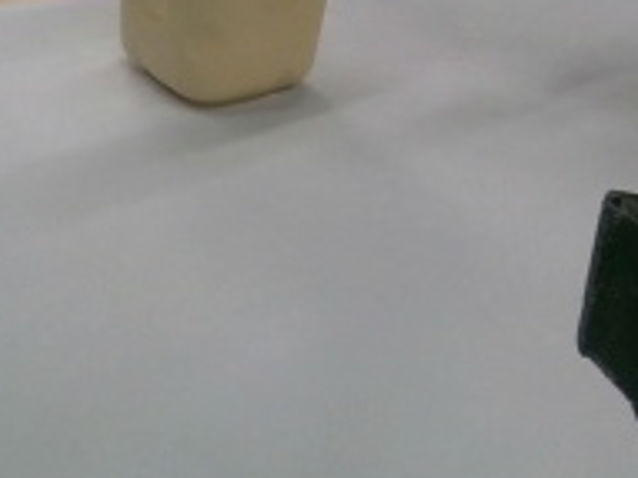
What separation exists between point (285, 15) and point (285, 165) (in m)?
0.076

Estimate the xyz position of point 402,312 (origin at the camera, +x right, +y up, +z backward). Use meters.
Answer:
(0.025, -0.023, -0.246)

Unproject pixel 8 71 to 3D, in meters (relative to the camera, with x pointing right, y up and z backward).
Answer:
(-0.155, 0.084, -0.338)

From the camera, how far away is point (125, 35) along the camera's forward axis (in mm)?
349

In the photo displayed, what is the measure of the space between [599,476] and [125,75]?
0.267 m

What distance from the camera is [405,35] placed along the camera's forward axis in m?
0.464

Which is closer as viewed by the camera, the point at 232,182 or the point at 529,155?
the point at 232,182

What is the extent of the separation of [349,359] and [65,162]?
0.466 feet

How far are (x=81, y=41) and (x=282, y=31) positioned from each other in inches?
4.86

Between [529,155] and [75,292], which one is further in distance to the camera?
[529,155]

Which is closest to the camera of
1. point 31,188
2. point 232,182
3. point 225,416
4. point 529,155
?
point 225,416

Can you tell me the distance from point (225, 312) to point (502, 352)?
86 mm

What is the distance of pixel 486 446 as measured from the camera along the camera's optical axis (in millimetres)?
209

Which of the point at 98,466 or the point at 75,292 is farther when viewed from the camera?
the point at 75,292

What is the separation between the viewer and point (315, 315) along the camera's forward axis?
237 millimetres

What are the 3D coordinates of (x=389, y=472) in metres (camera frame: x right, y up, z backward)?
(0.016, -0.059, -0.195)

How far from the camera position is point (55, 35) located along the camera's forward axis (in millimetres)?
384

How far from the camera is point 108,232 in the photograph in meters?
0.251

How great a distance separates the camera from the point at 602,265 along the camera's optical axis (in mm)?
97

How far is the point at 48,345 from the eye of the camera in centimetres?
20.3

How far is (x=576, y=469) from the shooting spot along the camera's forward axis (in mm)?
210

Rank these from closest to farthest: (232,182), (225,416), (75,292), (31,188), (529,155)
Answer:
(225,416) < (75,292) < (31,188) < (232,182) < (529,155)

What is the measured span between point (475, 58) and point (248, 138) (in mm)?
183
